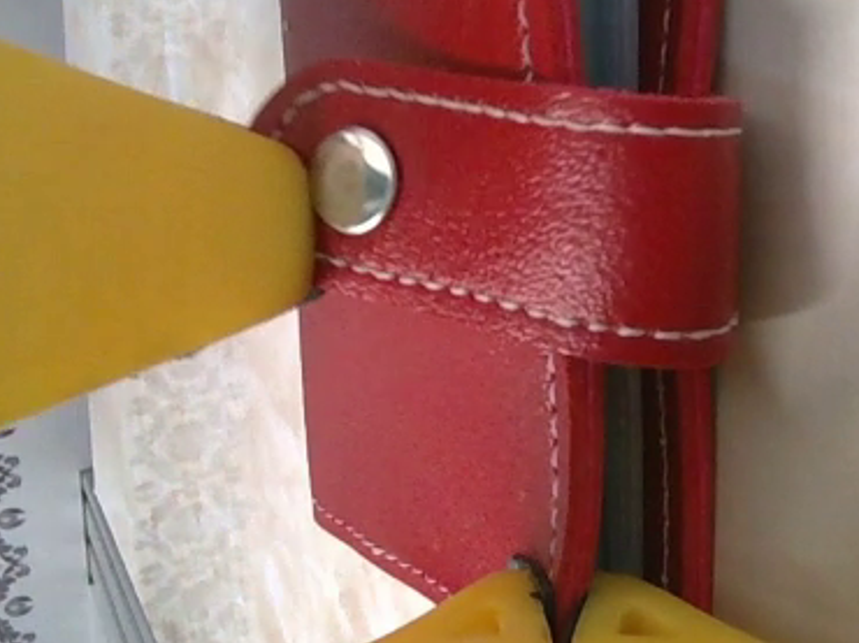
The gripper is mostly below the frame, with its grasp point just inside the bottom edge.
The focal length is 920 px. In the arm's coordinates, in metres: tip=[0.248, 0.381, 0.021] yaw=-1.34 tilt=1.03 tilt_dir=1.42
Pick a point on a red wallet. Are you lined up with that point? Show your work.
Red wallet: at (553, 247)
Where the gripper would land if lowered straight down: (655, 597)
Gap right in the picture ~ 0.014 m (measured in the arm's xy plane; from this camera angle, the point appears left of the landing spot)
Gap up in the picture ~ 0.041 m
Picture right, in the arm's axes = (cos(yaw), sin(yaw)) = (cos(-1.34), sin(-1.34)) = (0.229, -0.973)
Picture up, in the arm's axes = (-sin(yaw), cos(yaw)) = (0.973, 0.229)
Move = gap right * picture right + gap up * picture up = 0.014 * (0.229, -0.973) + 0.041 * (0.973, 0.229) = (0.043, -0.004) m
Goal = tip + move = (0.248, 0.381) + (0.043, -0.004) = (0.291, 0.377) m
Distance to move = sqrt(0.043**2 + (-0.004)**2) = 0.043 m
Lined up (within 0.02 m)? 0.043 >= 0.02, so no
